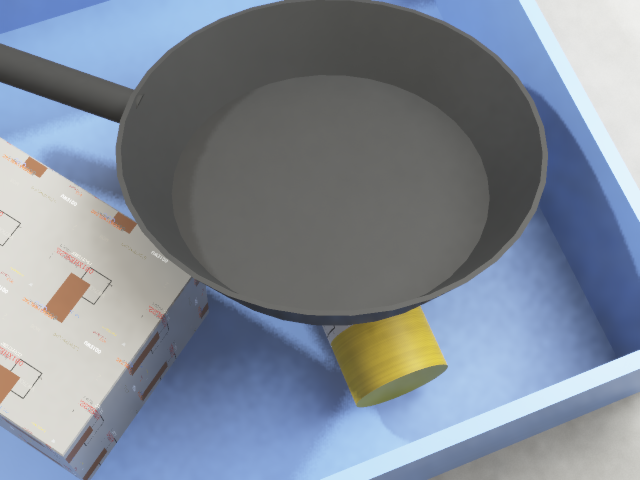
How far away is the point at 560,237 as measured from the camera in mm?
731

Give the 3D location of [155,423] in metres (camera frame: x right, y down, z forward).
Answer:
(-0.101, 0.112, 0.679)

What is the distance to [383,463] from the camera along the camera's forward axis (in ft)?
1.84

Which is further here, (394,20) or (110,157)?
(110,157)

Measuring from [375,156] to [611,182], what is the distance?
5.44 inches

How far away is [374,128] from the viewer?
68.0 centimetres

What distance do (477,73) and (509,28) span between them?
4.7cm

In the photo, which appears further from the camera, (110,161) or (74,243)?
(110,161)

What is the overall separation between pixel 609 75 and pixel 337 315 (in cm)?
35.0

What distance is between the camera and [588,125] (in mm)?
638

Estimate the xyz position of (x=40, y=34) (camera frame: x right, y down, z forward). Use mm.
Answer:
(-195, -143, 774)

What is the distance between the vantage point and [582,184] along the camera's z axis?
0.67 meters

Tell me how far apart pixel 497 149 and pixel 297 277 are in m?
0.14

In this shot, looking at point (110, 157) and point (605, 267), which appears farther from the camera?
point (110, 157)

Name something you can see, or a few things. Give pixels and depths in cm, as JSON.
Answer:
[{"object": "pan", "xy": [320, 155], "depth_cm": 66.6}]

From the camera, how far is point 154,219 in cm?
60.4

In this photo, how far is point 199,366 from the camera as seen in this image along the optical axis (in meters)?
0.69

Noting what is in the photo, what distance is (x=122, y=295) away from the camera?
61.2cm
